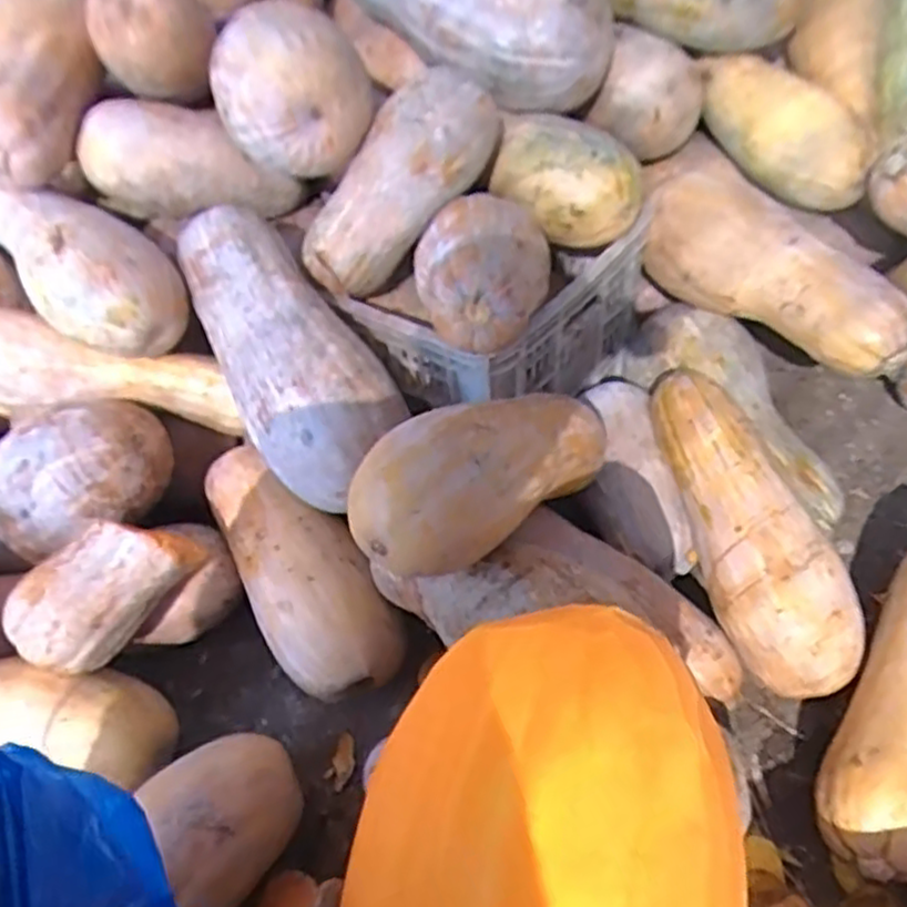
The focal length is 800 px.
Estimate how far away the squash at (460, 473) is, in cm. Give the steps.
Edge pixels: (366, 556), (578, 399)
Physical span: about 24.3 cm
Span in pixels = sqrt((578 - 366)^2 + (556 - 399)^2) = 264 px
Depth = focal length * physical span / span in pixels = 800 * 24.3 / 264 = 73.6 cm
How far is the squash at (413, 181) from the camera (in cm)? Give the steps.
Edge pixels: (478, 84), (316, 279)
Physical span: about 27.7 cm
Span in pixels = sqrt((478 - 316)^2 + (279 - 84)^2) = 254 px
Depth = focal length * physical span / span in pixels = 800 * 27.7 / 254 = 87.2 cm
